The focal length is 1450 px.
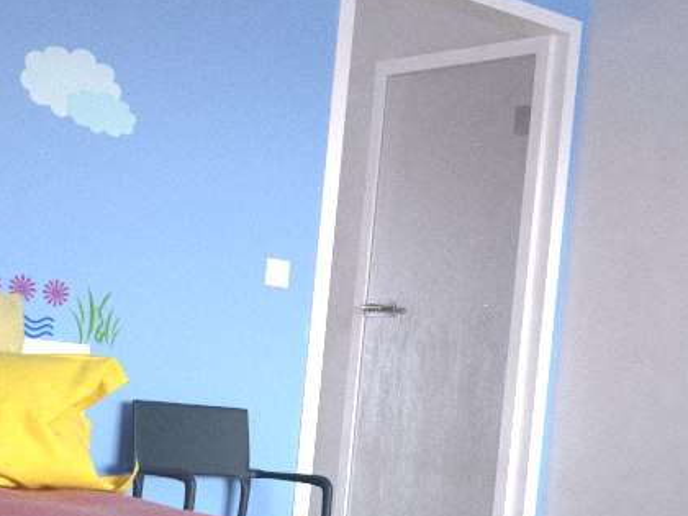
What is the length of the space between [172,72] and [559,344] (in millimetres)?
1726

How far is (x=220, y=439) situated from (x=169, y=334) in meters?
0.34

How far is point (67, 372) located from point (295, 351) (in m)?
1.21

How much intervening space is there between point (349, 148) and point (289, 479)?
2.43 meters

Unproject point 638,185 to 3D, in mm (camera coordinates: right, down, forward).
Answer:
(995, -243, 4917)

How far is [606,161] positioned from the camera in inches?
199

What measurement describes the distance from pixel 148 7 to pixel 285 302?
3.06 ft

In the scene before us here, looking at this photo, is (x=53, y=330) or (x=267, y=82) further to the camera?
(x=267, y=82)

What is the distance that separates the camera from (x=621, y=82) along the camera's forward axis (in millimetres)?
5055

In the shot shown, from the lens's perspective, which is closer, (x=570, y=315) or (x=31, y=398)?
(x=31, y=398)

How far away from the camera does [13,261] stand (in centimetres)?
394

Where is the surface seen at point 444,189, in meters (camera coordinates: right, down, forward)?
(0.38, -0.26, 5.53)

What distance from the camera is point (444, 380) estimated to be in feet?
17.7

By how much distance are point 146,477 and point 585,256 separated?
1.80 metres

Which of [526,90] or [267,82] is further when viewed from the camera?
[526,90]

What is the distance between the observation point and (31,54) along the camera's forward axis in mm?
3996

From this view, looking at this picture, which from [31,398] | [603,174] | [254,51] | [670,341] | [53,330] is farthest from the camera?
[603,174]

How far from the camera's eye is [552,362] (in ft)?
16.8

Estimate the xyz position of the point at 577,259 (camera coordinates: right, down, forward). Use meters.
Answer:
(0.82, 0.01, 5.10)

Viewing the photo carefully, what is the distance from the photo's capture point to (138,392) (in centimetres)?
414

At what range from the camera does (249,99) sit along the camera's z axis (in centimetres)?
439

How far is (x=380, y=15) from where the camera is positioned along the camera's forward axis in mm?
6250

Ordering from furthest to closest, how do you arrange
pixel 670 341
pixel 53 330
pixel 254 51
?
pixel 670 341 > pixel 254 51 > pixel 53 330
